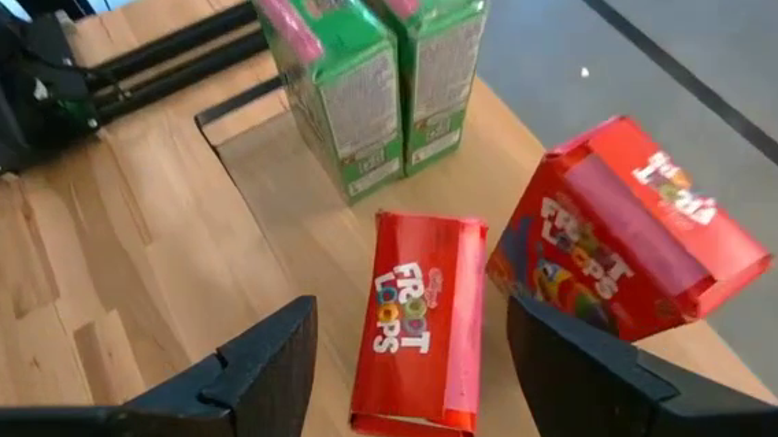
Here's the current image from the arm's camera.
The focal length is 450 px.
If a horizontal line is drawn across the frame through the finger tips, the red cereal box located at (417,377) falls below it.
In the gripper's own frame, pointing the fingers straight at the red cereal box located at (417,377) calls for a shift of 1 millimetre to the right and 28 millimetres down.
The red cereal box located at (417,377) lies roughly 30 millimetres from the fingertips.
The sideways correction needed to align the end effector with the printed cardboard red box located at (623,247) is 75 millimetres to the right.
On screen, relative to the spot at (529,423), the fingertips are higher.
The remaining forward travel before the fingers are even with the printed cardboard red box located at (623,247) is 46 millimetres.
